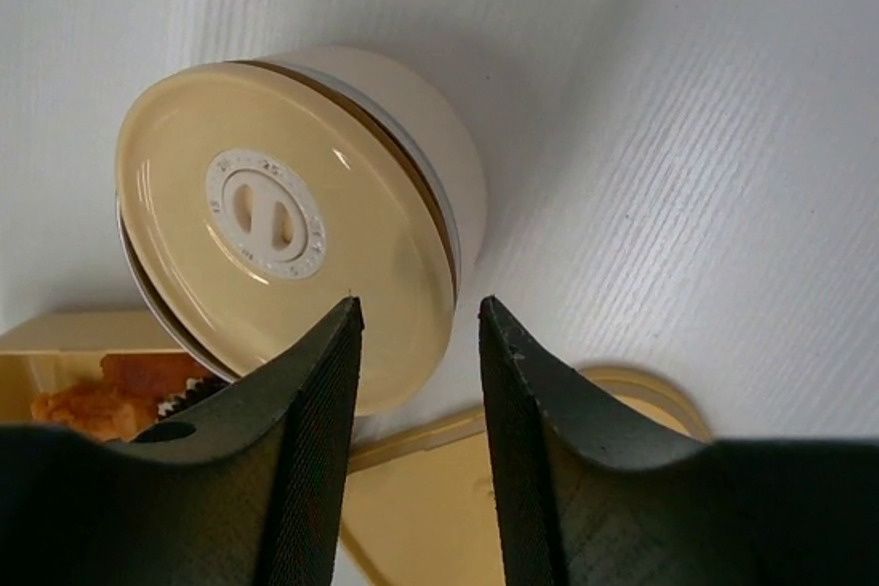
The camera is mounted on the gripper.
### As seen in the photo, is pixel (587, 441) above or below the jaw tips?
Below.

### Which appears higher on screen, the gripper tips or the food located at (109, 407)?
The gripper tips.

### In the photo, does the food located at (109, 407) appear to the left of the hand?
Yes.

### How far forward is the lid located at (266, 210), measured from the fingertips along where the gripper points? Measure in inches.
1.4 inches.

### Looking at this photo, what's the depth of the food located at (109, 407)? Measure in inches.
12.0 inches.

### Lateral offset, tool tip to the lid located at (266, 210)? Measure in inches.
Left by 1.7 inches.

